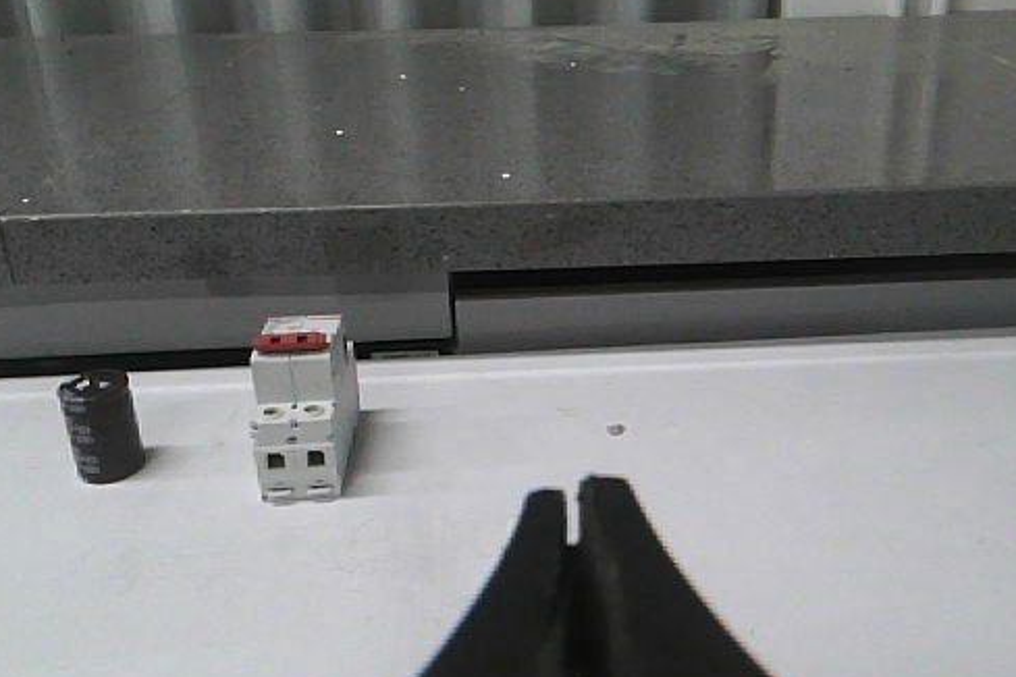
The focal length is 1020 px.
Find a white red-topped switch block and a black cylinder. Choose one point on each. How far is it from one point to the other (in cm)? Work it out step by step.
White red-topped switch block: at (304, 368), depth ≈ 45.2 cm
Black cylinder: at (100, 422), depth ≈ 46.6 cm
Gap in the image plane ≈ 9.9 cm
Depth gap = 46.6 - 45.2 = 1.4 cm
Distance = sqrt(gap in the image plane^2 + depth gap^2) = sqrt(9.9^2 + 1.4^2) = 10.0 cm
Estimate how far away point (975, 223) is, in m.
0.568
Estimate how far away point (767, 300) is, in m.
0.599
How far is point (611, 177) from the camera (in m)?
0.588
